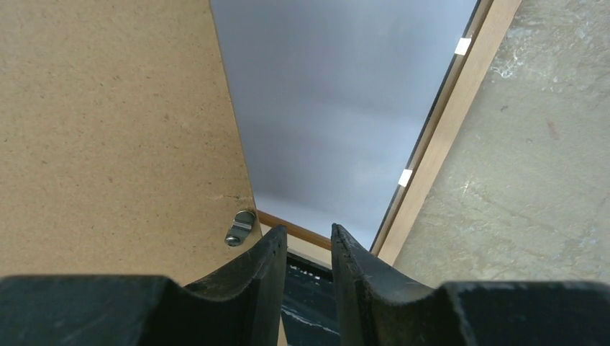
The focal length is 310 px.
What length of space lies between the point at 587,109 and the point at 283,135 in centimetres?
22.0

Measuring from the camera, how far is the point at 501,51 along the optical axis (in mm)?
208

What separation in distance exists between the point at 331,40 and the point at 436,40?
0.074 metres

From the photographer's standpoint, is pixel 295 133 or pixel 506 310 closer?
pixel 506 310

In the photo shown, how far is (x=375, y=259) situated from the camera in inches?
3.86

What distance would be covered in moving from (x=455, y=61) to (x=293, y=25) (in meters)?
0.122

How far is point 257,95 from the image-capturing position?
26.6 cm

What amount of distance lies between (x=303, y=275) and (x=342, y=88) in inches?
7.71

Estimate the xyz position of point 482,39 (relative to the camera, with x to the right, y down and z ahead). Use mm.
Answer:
(106, -86, 192)

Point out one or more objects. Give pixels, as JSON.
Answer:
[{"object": "board", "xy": [108, 130]}, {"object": "metal turn clip", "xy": [241, 227]}]

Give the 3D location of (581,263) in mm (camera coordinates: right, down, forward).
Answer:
(216, 68, 246)

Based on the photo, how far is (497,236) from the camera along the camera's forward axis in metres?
0.256

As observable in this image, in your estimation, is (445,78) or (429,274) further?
(429,274)

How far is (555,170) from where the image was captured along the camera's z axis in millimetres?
226

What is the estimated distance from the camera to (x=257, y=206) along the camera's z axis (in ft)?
1.015

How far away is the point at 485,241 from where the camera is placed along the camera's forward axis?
26.0 centimetres

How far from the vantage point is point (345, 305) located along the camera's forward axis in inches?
3.26

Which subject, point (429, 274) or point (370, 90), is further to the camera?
point (429, 274)
